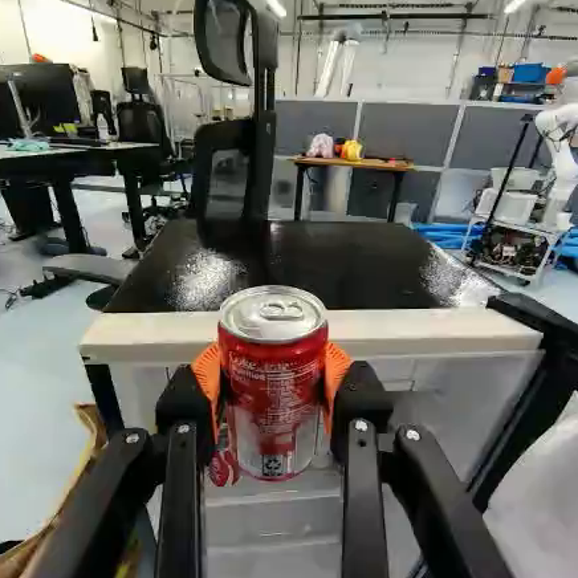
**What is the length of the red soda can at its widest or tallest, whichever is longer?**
0.111 m

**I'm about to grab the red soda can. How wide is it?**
0.044 m

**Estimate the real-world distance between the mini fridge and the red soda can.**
0.319 m

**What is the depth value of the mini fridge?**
0.443 m

